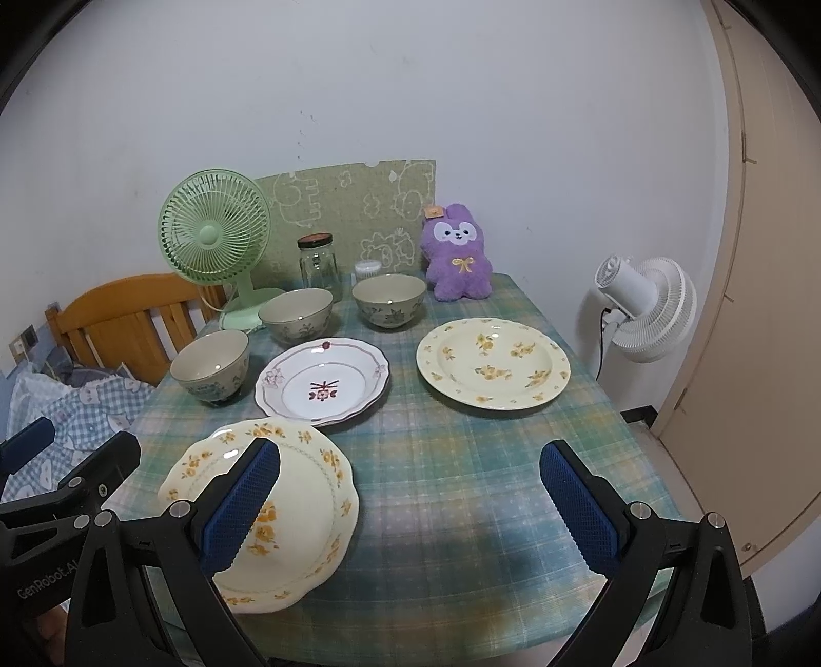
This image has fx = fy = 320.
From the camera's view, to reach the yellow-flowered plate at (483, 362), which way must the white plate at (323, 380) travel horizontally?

right

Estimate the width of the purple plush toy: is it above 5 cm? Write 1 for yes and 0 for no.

1

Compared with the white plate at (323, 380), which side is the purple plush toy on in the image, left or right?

right

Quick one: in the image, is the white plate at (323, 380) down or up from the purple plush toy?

down

